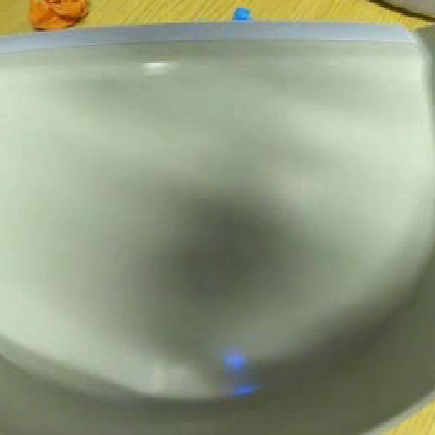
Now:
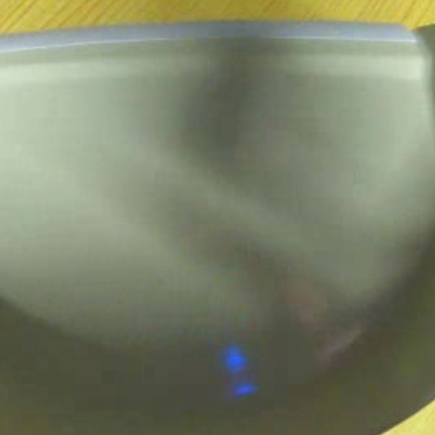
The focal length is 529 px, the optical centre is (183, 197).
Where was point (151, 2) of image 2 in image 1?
hidden
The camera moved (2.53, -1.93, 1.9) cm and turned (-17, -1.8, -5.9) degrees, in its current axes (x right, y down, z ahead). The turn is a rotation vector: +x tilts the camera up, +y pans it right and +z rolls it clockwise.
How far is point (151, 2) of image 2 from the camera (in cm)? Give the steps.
Match in image 1: hidden, so can't triangulate
Estimated depth ~ 24.2 cm
